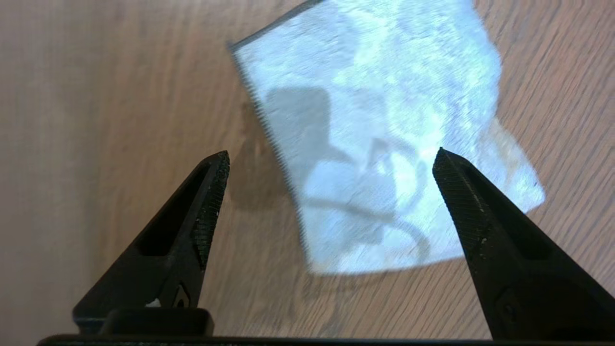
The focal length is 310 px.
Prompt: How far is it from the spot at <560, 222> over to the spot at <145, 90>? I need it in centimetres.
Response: ~36.2 cm

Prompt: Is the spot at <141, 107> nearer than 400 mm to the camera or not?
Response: Yes

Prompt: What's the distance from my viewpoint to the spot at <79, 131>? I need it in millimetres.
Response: ~258 mm

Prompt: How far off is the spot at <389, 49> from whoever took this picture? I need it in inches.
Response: ~8.2 in

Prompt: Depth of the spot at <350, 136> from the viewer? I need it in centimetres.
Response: ~23.2 cm

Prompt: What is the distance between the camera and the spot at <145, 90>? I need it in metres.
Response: ~0.244 m

